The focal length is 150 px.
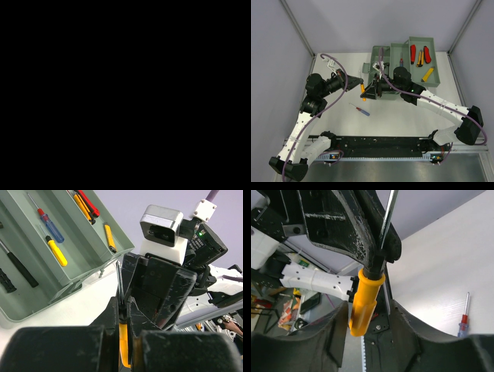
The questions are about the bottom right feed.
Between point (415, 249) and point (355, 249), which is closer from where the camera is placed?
point (355, 249)

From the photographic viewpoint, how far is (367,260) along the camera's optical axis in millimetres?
89

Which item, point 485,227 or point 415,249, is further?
point 415,249

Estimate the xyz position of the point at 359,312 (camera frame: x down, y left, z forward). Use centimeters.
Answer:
(2.5, 1.0, 12.2)

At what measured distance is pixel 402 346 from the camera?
92mm

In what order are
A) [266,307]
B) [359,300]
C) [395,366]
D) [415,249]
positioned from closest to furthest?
[359,300] → [395,366] → [415,249] → [266,307]

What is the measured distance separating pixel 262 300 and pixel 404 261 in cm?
351.7

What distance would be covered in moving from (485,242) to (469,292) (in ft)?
0.530

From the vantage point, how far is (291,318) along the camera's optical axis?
2.091 meters

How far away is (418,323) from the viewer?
0.089m

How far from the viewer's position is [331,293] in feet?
1.464

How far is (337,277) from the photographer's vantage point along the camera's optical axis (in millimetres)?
447

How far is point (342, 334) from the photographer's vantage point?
11.5 centimetres

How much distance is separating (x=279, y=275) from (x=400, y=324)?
1.343 feet

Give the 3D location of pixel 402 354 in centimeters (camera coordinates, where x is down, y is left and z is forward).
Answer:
(4.5, -1.8, 9.2)

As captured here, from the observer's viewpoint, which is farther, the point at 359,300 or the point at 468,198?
the point at 468,198

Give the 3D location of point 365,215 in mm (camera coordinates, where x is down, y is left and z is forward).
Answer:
(-39, 4, 92)

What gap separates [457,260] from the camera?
1.482 ft

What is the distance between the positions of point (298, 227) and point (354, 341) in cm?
48.2

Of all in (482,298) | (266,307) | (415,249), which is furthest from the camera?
(266,307)

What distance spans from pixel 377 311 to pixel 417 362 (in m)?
0.471

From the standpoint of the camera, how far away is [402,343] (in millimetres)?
92

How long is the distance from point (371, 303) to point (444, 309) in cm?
35.6
